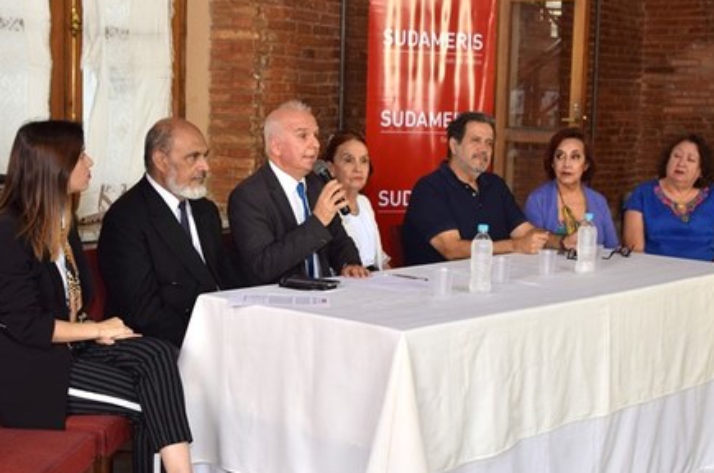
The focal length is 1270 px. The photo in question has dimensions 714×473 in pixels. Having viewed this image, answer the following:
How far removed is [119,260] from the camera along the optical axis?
4.16 meters

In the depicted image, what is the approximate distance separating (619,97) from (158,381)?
7.43 metres

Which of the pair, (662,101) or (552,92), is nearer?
(552,92)

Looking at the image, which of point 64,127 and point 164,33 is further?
point 164,33

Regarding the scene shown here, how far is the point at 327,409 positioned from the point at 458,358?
15.6 inches

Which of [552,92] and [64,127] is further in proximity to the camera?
[552,92]

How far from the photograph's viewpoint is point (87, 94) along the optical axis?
20.5ft

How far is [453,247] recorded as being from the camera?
5215 millimetres

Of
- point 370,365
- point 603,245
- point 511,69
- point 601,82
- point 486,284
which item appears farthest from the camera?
point 601,82

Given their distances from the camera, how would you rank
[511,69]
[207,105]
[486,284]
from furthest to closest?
[511,69] → [207,105] → [486,284]

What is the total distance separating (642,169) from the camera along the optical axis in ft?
35.3

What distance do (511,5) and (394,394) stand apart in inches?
207

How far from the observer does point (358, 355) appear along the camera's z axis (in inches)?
137

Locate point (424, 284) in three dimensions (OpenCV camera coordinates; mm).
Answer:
(224, 162, 4252)

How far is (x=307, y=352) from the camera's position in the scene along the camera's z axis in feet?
11.8

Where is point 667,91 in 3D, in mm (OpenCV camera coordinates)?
(2560, -1198, 10640)

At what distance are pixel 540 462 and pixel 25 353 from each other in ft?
5.30

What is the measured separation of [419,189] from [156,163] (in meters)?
1.39

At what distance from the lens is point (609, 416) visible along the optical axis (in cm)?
425

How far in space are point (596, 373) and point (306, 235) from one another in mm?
1066

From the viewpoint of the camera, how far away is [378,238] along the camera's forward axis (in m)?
5.41

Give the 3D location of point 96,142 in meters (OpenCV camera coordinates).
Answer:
(-1.30, -0.47, 6.30)

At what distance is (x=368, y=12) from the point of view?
729 centimetres
